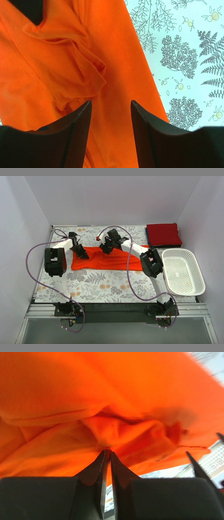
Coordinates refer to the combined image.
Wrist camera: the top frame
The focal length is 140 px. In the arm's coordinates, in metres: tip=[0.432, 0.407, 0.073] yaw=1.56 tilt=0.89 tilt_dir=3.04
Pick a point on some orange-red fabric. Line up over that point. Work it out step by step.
Orange-red fabric: at (112, 70)
Spot straight below the gripper: (107, 99)
Gap right in the image ≈ 0.006 m
Gap up in the image ≈ 0.041 m
Image right, in the arm's axes = (cos(yaw), sin(yaw)) = (cos(1.56), sin(1.56)) = (0.011, 1.000)
Image up, in the arm's axes = (-sin(yaw), cos(yaw)) = (-1.000, 0.011)
Move = gap right × image right + gap up × image up = 0.006 × (0.011, 1.000) + 0.041 × (-1.000, 0.011) = (-0.041, 0.006) m
Goal = tip + move = (0.432, 0.407) + (-0.041, 0.006) = (0.391, 0.413) m
Length of the move = √((-0.041)² + 0.006²) = 0.041 m
Lined up already (within 0.02 m)? 0.041 ≥ 0.02, so no
